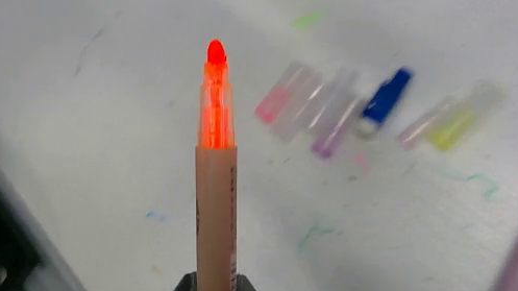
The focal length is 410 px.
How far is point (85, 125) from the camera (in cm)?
32.1
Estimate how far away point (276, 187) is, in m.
0.252
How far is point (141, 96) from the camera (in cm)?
30.1
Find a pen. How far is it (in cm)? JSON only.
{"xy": [216, 148], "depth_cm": 9.5}
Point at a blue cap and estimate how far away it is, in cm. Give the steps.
Position in the image: (377, 108)
Edges: (371, 119), (406, 69)
Apparent span = sqrt((406 - 371)^2 + (119 - 69)^2) = 61 px
Real span: about 3.3 cm
Distance = focal length * real span / apparent span = 410 * 3.3 / 61 = 22.2 cm
